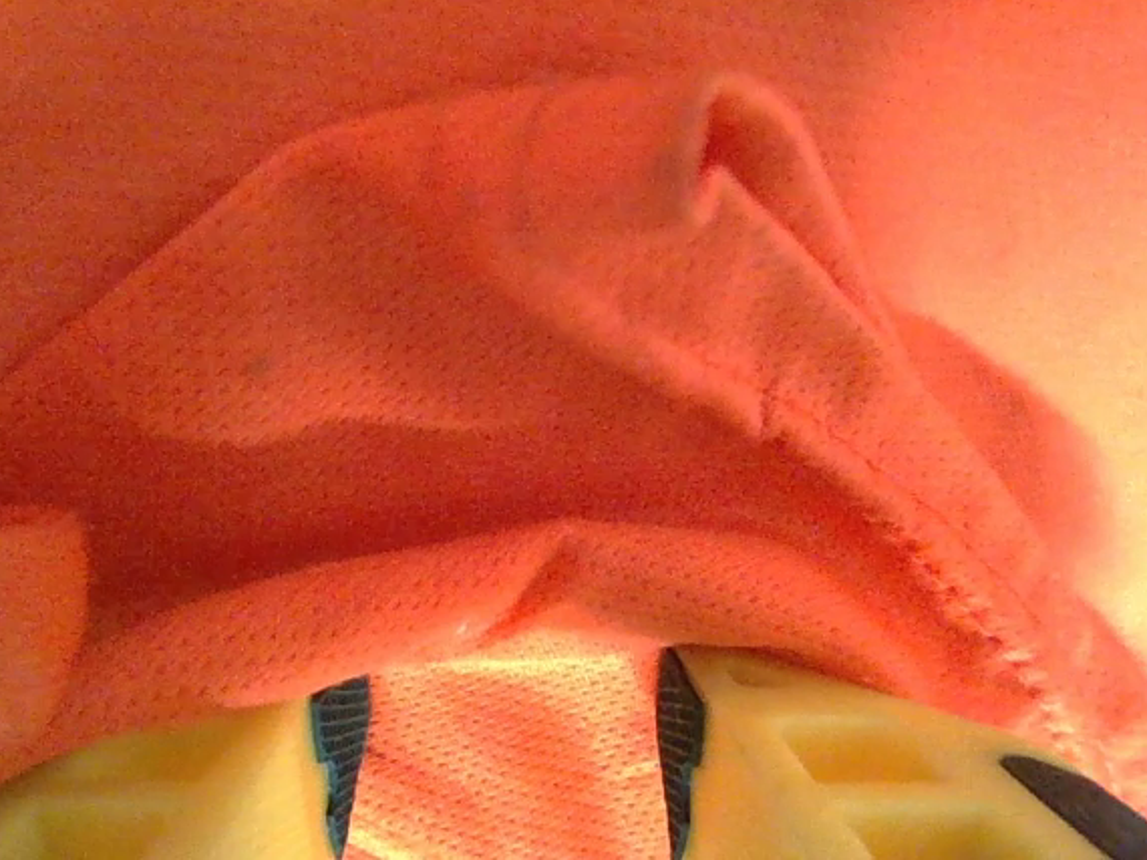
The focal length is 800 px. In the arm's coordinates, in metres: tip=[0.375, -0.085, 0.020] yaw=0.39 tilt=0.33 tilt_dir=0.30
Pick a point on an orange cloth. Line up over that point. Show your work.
Orange cloth: at (524, 387)
Where the gripper would land: (505, 669)
Offset right in the image: about 0.001 m
Offset up in the image: about 0.037 m
Image right, in the arm's axes = (cos(yaw), sin(yaw)) = (cos(0.39), sin(0.39)) = (0.925, 0.380)
Image up, in the arm's axes = (-sin(yaw), cos(yaw)) = (-0.380, 0.925)
Move = offset right * image right + offset up * image up = 0.001 * (0.925, 0.380) + 0.037 * (-0.380, 0.925) = (-0.013, 0.035) m
New position = tip + move = (0.375, -0.085) + (-0.013, 0.035) = (0.362, -0.050) m
Length of the move = sqrt((-0.013)^2 + 0.035^2) = 0.037 m
Already lined up (within 0.02 m)? 0.037 >= 0.02, so no
